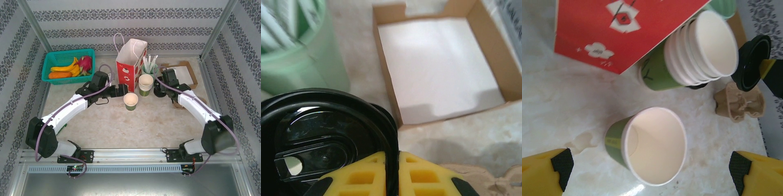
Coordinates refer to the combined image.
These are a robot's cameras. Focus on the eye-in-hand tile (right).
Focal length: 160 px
gripper tip distance to the paper cup at (654, 143) (m) ... 0.155
